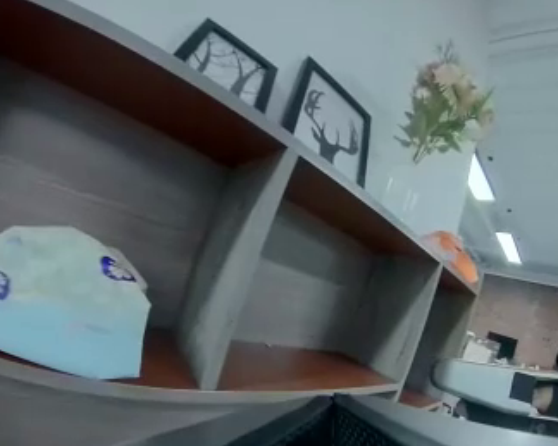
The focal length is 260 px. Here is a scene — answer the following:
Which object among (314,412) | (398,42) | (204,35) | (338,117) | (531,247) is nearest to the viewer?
(314,412)

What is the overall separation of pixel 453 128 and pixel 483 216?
3498mm

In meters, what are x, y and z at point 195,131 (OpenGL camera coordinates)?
(-0.080, 0.086, -0.246)

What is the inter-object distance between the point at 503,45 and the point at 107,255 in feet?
7.210

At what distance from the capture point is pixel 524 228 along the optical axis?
2.651 meters

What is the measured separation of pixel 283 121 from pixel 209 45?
0.125 m

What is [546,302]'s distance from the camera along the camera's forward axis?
2839mm

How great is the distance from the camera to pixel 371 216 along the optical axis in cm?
28.7

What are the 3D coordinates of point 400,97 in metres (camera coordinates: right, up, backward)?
(0.248, 0.280, -0.502)

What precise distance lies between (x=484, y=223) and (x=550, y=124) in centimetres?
196.2

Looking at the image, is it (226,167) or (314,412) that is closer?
(314,412)

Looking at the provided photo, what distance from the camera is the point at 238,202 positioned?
10.00 inches

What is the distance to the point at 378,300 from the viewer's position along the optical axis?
1.392 ft

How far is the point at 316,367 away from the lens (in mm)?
309

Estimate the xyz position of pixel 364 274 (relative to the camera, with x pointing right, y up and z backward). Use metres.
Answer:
(0.155, -0.094, -0.450)

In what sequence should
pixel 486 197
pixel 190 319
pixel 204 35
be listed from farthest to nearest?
pixel 486 197, pixel 204 35, pixel 190 319

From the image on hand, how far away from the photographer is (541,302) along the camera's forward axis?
291.0 cm

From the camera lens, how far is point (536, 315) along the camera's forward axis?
9.468 ft

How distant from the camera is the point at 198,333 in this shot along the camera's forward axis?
8.63 inches

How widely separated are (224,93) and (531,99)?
2369 millimetres

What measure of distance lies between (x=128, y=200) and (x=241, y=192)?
0.409ft

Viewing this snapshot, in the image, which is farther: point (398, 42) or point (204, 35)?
point (398, 42)
